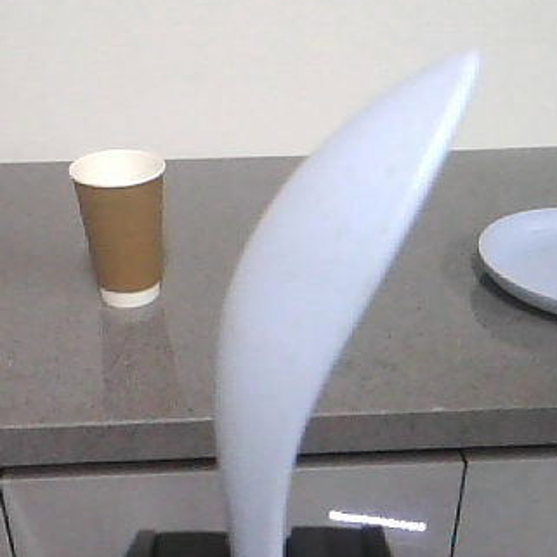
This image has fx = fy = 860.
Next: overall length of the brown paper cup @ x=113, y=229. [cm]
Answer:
About 14.8 cm, I think.
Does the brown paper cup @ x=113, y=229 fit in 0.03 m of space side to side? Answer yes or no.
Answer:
no
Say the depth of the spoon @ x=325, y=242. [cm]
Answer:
Close to 10.2 cm.
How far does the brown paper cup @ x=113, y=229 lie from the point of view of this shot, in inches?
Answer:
30.1 in.
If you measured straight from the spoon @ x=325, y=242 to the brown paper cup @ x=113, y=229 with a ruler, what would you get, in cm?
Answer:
It comes to 68.7 cm.
